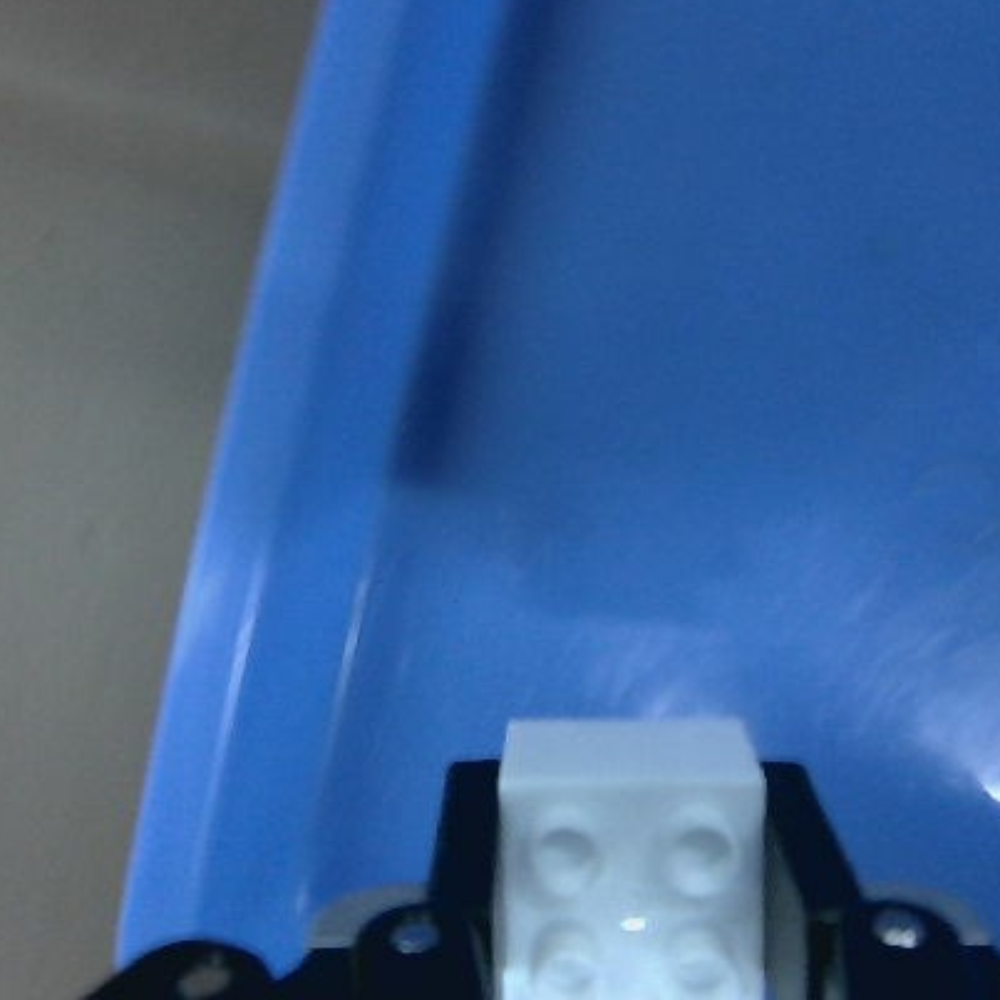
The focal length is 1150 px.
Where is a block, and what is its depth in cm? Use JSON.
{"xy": [631, 820], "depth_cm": 13.4}
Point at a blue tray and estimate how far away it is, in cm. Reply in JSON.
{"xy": [792, 323], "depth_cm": 21.3}
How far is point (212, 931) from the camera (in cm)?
22.3
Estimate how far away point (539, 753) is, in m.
0.14
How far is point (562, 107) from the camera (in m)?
0.21
